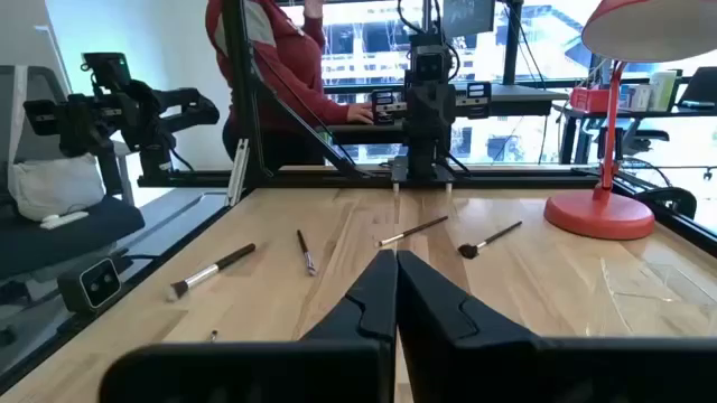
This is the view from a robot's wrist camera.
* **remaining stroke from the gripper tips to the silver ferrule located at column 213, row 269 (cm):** 30.4
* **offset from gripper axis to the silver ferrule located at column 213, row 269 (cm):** left: 20.5 and down: 18.7
